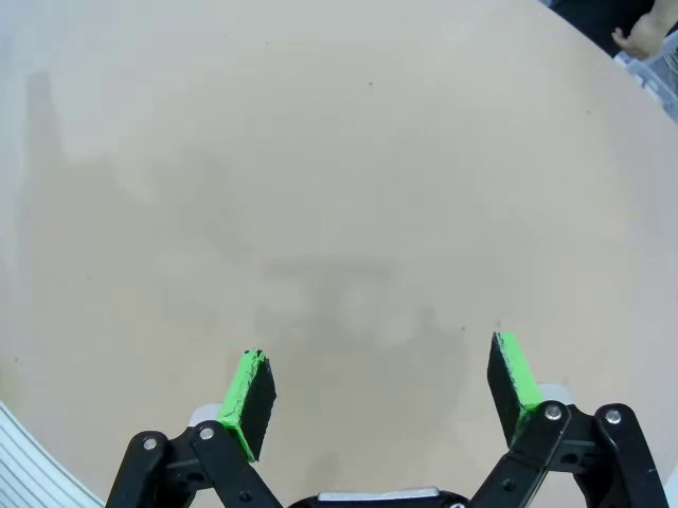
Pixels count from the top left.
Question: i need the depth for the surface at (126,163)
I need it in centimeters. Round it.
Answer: 25 centimeters

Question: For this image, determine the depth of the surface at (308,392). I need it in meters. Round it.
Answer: 0.25 meters

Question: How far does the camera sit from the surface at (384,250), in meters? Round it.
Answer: 0.26 meters

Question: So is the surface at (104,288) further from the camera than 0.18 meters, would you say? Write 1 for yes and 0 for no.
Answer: 1

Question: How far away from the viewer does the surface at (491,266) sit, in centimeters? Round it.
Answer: 27 centimeters

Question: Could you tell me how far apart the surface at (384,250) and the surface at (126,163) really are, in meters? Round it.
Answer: 0.20 meters

